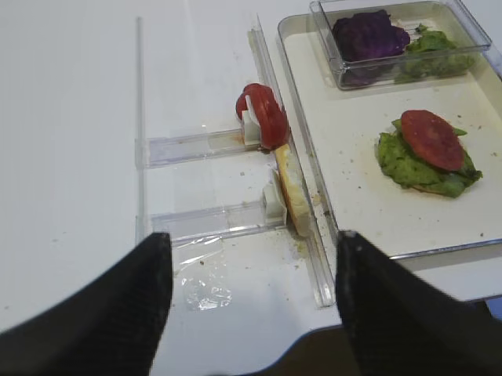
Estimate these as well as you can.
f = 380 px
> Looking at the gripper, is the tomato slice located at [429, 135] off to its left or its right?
right
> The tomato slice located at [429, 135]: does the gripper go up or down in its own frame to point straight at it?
down
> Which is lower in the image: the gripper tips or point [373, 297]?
point [373, 297]
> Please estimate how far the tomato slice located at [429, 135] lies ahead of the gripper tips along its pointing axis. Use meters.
approx. 0.290 m
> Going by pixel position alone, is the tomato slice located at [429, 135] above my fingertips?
yes
